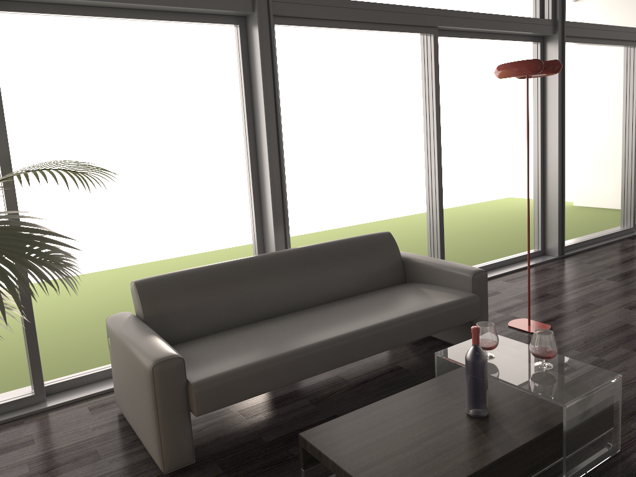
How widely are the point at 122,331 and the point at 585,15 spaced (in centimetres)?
839

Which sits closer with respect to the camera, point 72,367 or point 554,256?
point 72,367

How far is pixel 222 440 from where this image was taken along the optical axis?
104 inches

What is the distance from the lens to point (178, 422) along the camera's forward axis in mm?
2340

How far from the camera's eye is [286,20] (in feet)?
12.3

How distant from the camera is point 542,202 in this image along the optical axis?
5.66 meters

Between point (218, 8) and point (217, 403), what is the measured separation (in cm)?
236

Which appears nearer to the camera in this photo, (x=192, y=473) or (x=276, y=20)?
(x=192, y=473)

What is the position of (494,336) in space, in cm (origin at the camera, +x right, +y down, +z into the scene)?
(80, 54, 250)

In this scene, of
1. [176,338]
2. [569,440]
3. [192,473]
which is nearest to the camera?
[569,440]

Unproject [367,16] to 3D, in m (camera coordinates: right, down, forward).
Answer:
(0.36, -1.48, 4.07)

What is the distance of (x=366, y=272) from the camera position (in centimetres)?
362

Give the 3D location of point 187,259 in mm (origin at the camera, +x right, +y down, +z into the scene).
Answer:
(-1590, 522, 6725)

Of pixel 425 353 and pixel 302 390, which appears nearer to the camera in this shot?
pixel 302 390

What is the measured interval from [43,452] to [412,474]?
1815 millimetres

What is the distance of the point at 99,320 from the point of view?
4582 millimetres

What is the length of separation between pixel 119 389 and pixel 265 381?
852mm

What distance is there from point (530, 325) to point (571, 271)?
1585mm

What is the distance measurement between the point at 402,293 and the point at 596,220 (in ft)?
17.5

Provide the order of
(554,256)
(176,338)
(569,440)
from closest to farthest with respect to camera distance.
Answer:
(569,440) < (176,338) < (554,256)

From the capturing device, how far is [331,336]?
2.74m

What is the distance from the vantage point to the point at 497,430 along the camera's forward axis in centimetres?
212

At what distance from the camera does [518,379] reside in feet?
7.58
